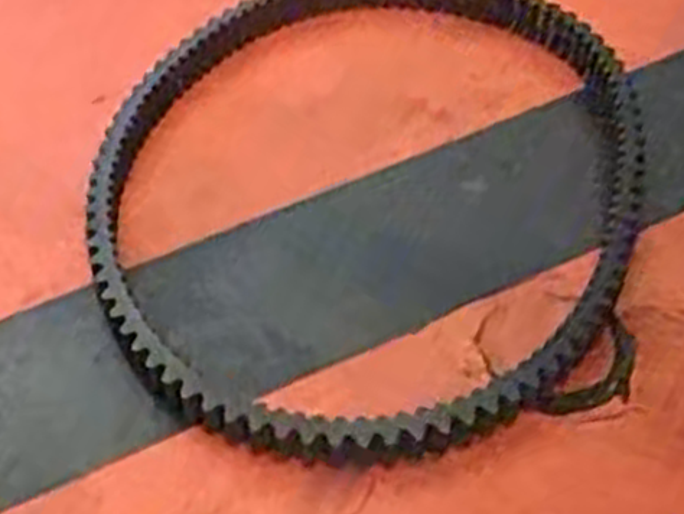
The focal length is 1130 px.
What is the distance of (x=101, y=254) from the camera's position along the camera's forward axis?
1.845ft

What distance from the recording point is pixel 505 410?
51.3 cm

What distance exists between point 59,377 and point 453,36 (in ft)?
1.05

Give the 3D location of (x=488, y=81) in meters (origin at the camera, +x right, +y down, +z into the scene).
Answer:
(0.086, -0.102, 0.678)

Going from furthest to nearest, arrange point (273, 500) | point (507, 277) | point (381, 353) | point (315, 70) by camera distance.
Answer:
point (315, 70) > point (507, 277) > point (381, 353) > point (273, 500)

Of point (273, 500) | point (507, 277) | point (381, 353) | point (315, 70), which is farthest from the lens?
point (315, 70)

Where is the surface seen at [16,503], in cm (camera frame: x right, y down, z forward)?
(-14.3, 10.8, 48.7)

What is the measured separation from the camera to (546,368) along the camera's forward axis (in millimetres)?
520

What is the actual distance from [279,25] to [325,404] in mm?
285

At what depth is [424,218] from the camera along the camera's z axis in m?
0.62

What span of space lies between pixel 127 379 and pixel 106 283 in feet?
0.17

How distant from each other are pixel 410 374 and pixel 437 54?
23.1cm

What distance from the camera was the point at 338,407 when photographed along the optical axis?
1.649 ft

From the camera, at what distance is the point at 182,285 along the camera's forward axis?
56.9 cm

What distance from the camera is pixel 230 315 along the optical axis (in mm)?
551

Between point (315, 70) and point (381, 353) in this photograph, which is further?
point (315, 70)

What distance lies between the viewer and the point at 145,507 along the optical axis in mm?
484

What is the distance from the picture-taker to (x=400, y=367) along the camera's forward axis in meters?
0.53

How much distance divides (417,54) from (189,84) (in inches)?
5.41

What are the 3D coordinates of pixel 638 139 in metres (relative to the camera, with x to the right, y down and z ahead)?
(0.161, -0.063, 0.628)

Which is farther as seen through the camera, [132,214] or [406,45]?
[406,45]

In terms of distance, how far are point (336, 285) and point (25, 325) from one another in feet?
0.52

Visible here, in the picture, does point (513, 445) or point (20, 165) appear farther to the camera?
point (20, 165)
